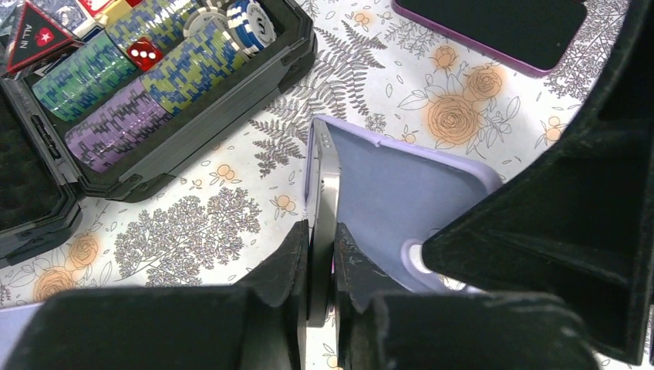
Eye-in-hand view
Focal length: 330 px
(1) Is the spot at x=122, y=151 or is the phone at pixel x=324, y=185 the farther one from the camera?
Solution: The spot at x=122, y=151.
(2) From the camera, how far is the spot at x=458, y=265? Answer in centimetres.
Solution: 14.0 centimetres.
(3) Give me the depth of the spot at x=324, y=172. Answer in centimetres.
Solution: 11.2 centimetres.
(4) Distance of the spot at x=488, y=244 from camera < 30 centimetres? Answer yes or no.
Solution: Yes.
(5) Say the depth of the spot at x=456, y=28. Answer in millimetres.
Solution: 275 millimetres.
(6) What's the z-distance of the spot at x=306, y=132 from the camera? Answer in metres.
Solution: 0.282 metres.
